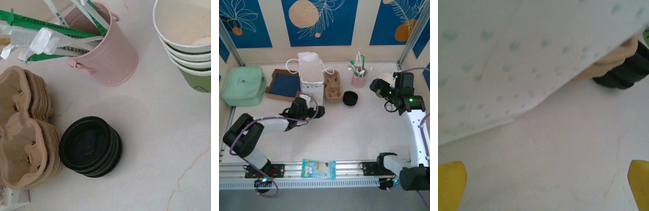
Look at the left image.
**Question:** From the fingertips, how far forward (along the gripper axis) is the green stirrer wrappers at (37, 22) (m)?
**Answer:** 0.262

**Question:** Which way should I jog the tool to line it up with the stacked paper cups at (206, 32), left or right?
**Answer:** right

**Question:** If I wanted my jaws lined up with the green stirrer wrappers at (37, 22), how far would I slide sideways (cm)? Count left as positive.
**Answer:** 9.6

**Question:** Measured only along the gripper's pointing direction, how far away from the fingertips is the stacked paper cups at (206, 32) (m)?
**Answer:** 0.236

